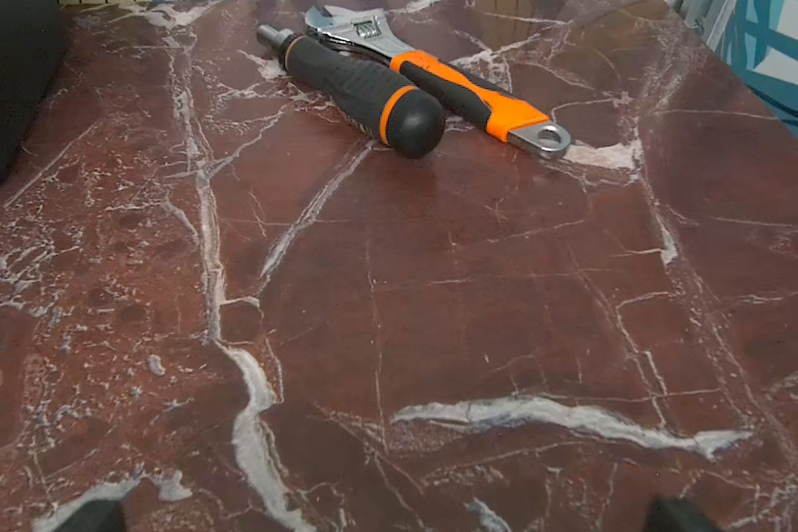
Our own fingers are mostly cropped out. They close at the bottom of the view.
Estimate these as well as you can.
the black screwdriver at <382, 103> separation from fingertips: 216 mm
